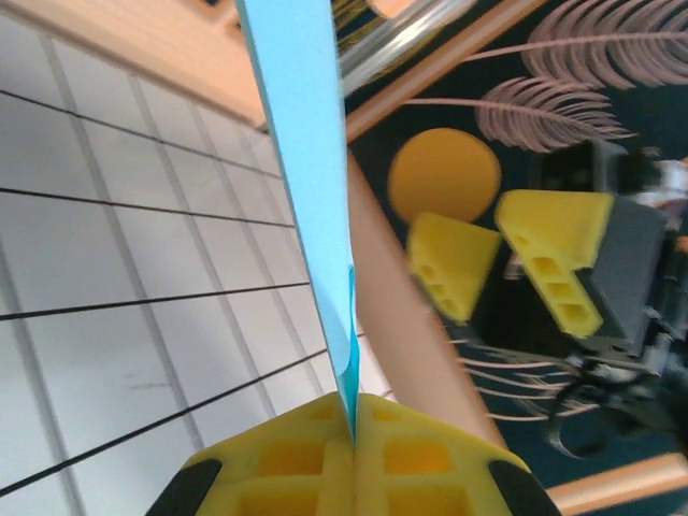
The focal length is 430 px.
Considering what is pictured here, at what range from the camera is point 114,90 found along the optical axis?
1.547 feet

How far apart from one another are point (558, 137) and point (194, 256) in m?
0.565

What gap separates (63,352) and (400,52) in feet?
2.284

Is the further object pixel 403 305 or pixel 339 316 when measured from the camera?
pixel 403 305

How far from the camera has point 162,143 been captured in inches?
19.72

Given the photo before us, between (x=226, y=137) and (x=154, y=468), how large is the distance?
0.480 m

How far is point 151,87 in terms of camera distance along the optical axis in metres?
0.536

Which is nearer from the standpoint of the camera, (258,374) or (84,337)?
(84,337)

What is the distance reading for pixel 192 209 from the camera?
489 millimetres

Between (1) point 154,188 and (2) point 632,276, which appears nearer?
(2) point 632,276

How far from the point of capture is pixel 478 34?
2.312ft

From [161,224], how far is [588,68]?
0.642 meters

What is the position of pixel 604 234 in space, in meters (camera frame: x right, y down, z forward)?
(0.098, -0.010, 0.157)

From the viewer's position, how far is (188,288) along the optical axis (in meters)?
0.419

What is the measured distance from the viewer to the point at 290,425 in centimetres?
7.6

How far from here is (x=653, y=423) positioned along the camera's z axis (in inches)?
9.34

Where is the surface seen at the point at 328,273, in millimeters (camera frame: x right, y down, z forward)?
(-2, 2, 67)
